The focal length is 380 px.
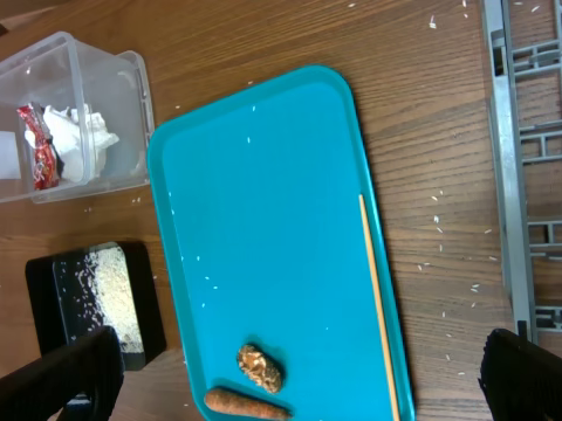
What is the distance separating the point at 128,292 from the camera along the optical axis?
1.940ft

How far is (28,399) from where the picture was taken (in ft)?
0.218

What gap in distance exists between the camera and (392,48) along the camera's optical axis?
1.190ft

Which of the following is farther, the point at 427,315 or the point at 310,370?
the point at 310,370

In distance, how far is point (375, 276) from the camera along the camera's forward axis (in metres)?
0.385

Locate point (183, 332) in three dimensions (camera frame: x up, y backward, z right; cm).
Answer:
(-16.6, -52.4, -13.2)

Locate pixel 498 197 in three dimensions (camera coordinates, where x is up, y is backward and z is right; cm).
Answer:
(1.2, -32.3, 19.2)

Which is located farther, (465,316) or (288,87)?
(288,87)

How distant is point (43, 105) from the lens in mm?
653

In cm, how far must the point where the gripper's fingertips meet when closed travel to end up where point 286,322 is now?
36.9

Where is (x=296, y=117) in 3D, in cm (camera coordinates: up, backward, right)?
(10.3, -41.9, 1.8)

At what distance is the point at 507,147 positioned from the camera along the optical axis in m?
0.234

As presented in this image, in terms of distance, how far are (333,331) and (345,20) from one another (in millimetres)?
332

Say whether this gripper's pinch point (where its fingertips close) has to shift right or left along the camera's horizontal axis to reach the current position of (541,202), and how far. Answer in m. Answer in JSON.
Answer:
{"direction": "right", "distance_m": 0.212}

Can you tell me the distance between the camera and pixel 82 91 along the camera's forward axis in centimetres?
44.9

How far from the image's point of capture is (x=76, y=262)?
655 mm

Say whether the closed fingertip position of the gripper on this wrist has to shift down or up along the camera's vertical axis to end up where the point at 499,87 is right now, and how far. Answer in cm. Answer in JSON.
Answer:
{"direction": "up", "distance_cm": 11.3}

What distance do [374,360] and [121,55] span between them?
1.694 ft

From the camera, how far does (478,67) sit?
325 millimetres

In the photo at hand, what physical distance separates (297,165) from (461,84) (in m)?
0.182

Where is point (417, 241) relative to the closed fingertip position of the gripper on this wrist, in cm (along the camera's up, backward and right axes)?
(0.4, -27.2, 12.9)

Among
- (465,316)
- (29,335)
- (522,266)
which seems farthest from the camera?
(29,335)

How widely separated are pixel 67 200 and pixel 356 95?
20.81 inches

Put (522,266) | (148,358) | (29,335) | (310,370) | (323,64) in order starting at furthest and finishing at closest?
(29,335)
(148,358)
(310,370)
(323,64)
(522,266)

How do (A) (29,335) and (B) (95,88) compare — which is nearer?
(B) (95,88)

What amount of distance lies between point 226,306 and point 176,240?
117mm

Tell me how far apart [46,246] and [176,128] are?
0.390m
